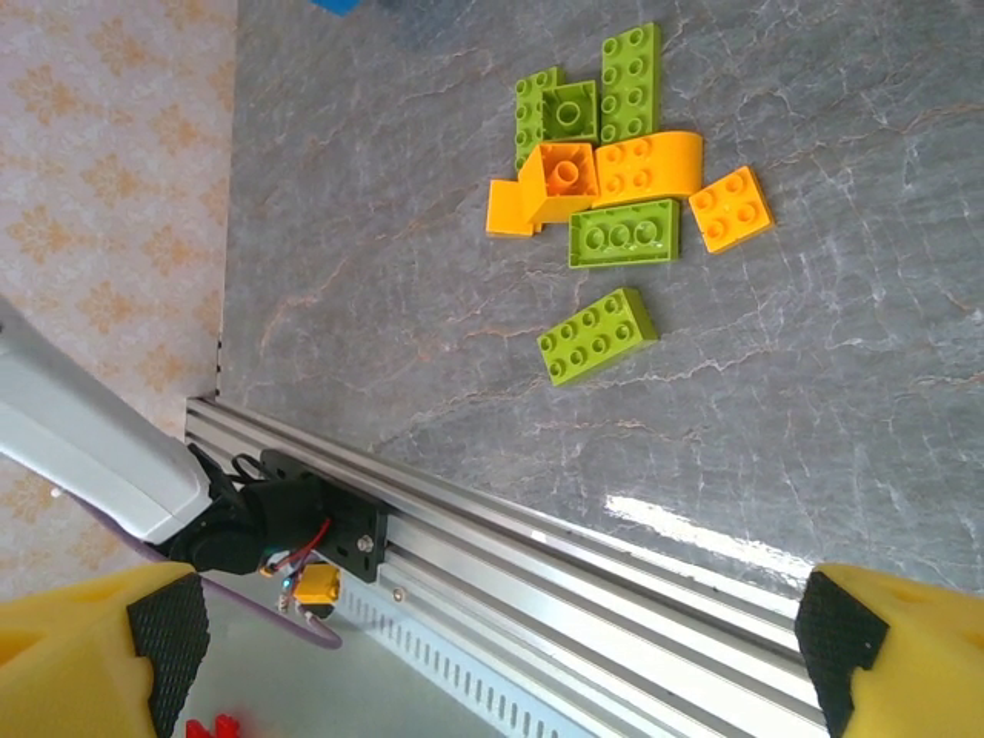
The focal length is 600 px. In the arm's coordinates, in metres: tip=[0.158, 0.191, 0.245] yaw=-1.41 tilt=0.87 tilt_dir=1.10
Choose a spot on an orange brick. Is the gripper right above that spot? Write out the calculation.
Orange brick: pixel (732, 214)
Spot straight below the gripper: (864, 447)
Error right in the picture ~ -0.053 m
Error up in the picture ~ 0.110 m
Picture right, in the arm's axes = (cos(yaw), sin(yaw)) = (cos(-1.41), sin(-1.41)) = (0.160, -0.987)
Picture up, in the arm's axes = (-sin(yaw), cos(yaw)) = (0.987, 0.160)
Move = error right * picture right + error up * picture up = -0.053 * (0.160, -0.987) + 0.110 * (0.987, 0.160) = (0.100, 0.070) m
New position = tip + move = (0.158, 0.191) + (0.100, 0.070) = (0.258, 0.261) m
Distance to move = sqrt(0.100**2 + 0.070**2) = 0.122 m
Lined up (within 0.02 m)? 0.122 >= 0.02, so no
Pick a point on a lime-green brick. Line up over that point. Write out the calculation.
Lime-green brick: pixel (631, 54)
Spot straight below the gripper: (864, 447)
Error right in the picture ~ -0.106 m
Error up in the picture ~ 0.207 m
Picture right, in the arm's axes = (cos(yaw), sin(yaw)) = (cos(-1.41), sin(-1.41)) = (0.160, -0.987)
Picture up, in the arm's axes = (-sin(yaw), cos(yaw)) = (0.987, 0.160)
Move = error right * picture right + error up * picture up = -0.106 * (0.160, -0.987) + 0.207 * (0.987, 0.160) = (0.187, 0.138) m
New position = tip + move = (0.158, 0.191) + (0.187, 0.138) = (0.345, 0.329) m
Distance to move = sqrt(0.187**2 + 0.138**2) = 0.232 m
Lined up before the move (within 0.02 m)? 0.232 >= 0.02, so no
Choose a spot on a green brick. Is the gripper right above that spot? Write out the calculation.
Green brick: pixel (612, 326)
Spot straight below the gripper: (864, 447)
Error right in the picture ~ -0.115 m
Error up in the picture ~ 0.058 m
Picture right, in the arm's axes = (cos(yaw), sin(yaw)) = (cos(-1.41), sin(-1.41)) = (0.160, -0.987)
Picture up, in the arm's axes = (-sin(yaw), cos(yaw)) = (0.987, 0.160)
Move = error right * picture right + error up * picture up = -0.115 * (0.160, -0.987) + 0.058 * (0.987, 0.160) = (0.039, 0.123) m
New position = tip + move = (0.158, 0.191) + (0.039, 0.123) = (0.197, 0.314) m
Distance to move = sqrt(0.039**2 + 0.123**2) = 0.129 m
Lined up (within 0.02 m)? 0.129 >= 0.02, so no
